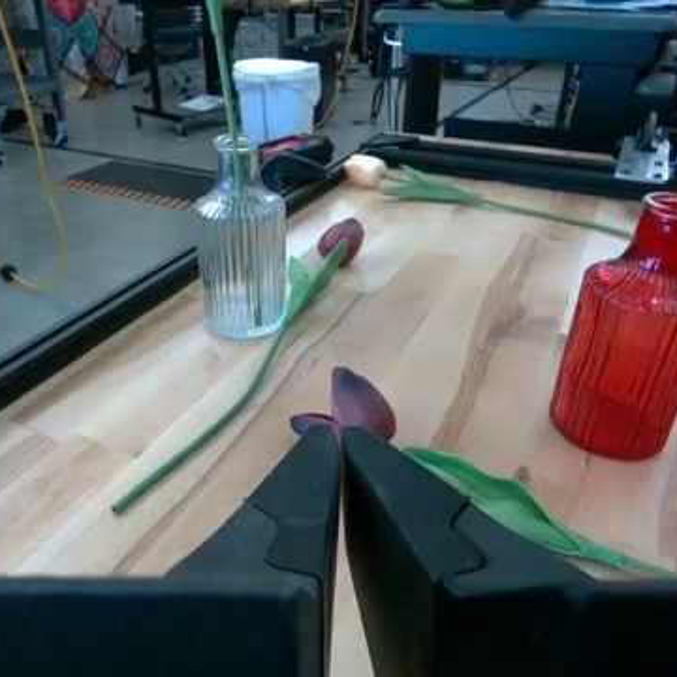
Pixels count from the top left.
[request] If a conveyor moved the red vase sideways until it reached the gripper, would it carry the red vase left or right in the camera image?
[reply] Left.
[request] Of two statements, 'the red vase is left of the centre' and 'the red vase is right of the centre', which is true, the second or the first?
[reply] The second.
